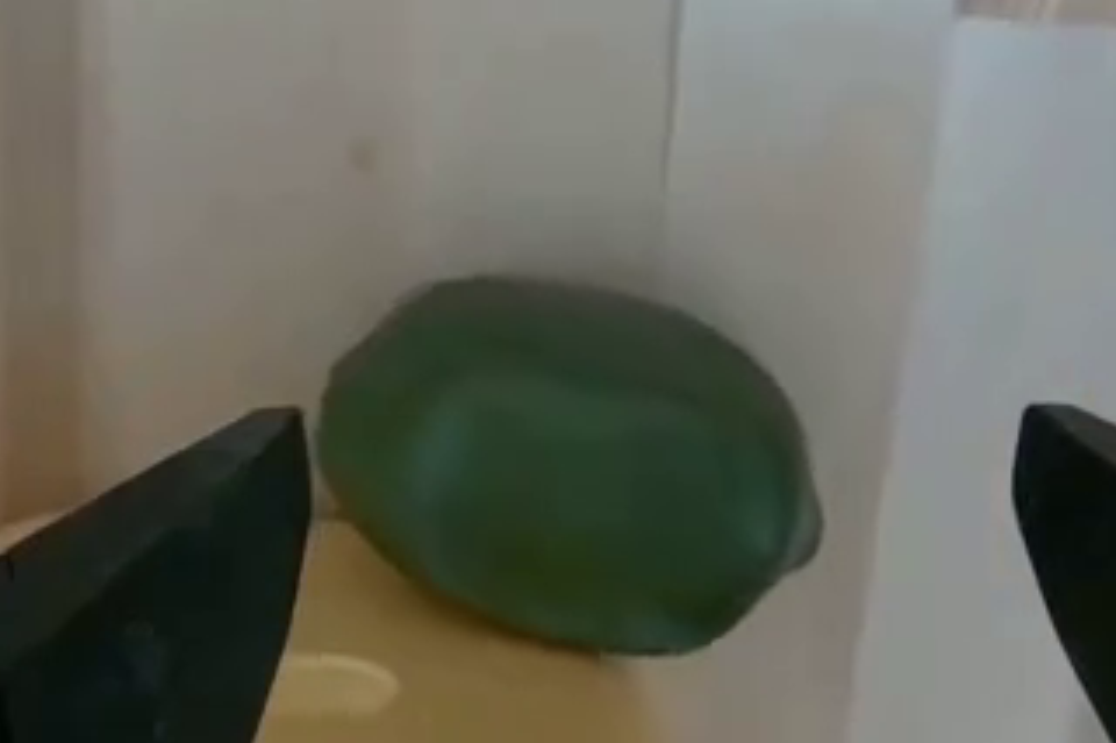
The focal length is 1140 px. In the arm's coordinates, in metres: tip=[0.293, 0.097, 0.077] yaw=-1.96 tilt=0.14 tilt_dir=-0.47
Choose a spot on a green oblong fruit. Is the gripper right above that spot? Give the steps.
Green oblong fruit: pixel (563, 451)
Going straight down, the gripper lands at: (625, 304)
Gap right in the picture: about -0.009 m
Gap up in the picture: about -0.015 m
Picture right, in the arm's axes = (cos(yaw), sin(yaw)) = (cos(-1.96), sin(-1.96)) = (-0.379, -0.925)
Picture up, in the arm's axes = (-sin(yaw), cos(yaw)) = (0.925, -0.379)
Move = gap right * picture right + gap up * picture up = -0.009 * (-0.379, -0.925) + (-0.015) * (0.925, -0.379) = (-0.010, 0.014) m
Target = tip + move = (0.293, 0.097) + (-0.010, 0.014) = (0.283, 0.111) m
Distance to move = sqrt((-0.010)^2 + 0.014^2) = 0.017 m
Lined up (within 0.02 m)? 0.017 < 0.02, so yes
